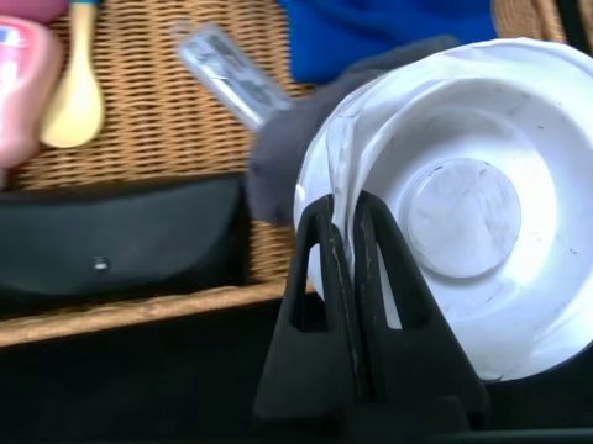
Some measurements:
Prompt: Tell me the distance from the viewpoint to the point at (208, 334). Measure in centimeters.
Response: 26.4 cm

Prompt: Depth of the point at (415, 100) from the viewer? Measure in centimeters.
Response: 11.2 cm

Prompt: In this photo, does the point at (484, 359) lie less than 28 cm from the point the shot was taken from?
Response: yes

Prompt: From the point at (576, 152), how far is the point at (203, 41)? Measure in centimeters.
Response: 24.2 cm

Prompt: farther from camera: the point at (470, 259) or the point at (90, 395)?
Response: the point at (90, 395)

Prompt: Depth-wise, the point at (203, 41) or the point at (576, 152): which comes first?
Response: the point at (576, 152)

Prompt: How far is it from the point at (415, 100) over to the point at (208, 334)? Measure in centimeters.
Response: 20.8 cm

